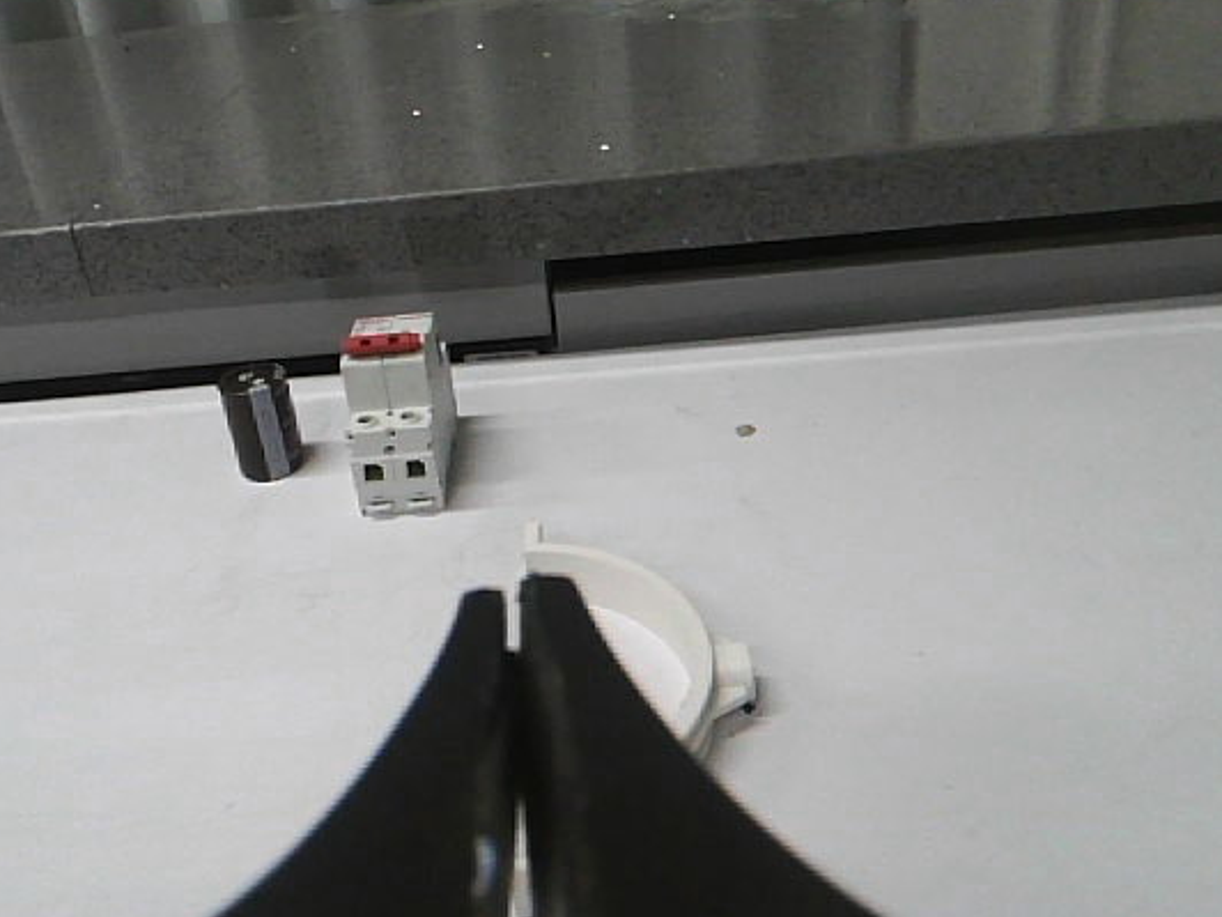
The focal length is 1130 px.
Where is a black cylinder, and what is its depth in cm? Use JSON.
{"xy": [251, 389], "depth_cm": 49.5}
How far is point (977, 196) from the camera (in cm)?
52.7
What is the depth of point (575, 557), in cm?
40.3
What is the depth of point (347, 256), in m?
0.560
